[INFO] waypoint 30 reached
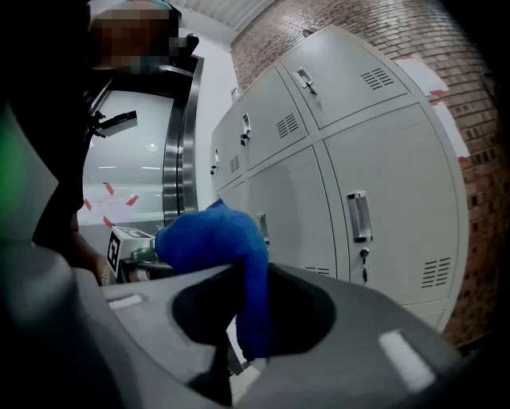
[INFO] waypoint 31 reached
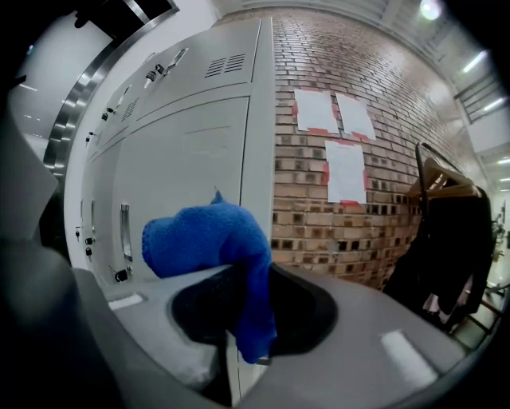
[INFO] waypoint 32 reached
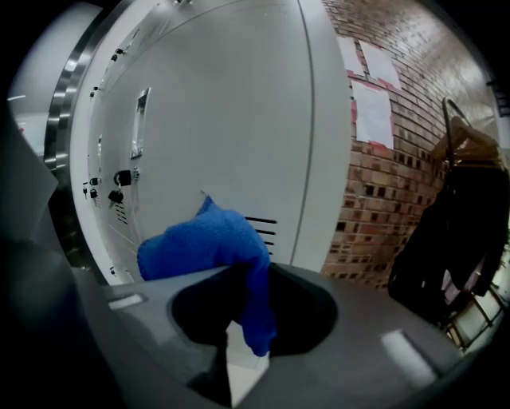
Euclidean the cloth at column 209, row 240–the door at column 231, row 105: 119 mm
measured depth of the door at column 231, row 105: 91 mm
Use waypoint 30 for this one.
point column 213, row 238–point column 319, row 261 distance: 297 mm
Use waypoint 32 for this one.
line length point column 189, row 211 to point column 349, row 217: 605 mm
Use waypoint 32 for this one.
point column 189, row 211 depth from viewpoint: 134 mm
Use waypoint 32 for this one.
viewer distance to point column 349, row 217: 465 mm
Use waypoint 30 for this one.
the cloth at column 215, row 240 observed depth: 95 mm
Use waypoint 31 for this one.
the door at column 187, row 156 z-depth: 135 mm
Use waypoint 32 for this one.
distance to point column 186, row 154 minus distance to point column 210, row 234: 25 mm
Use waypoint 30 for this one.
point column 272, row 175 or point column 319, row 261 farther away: point column 272, row 175
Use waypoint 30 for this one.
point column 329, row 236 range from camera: 260 mm
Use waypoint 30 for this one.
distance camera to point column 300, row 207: 316 mm
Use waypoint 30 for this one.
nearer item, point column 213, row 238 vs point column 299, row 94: point column 213, row 238
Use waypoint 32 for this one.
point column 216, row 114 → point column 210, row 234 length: 108 mm
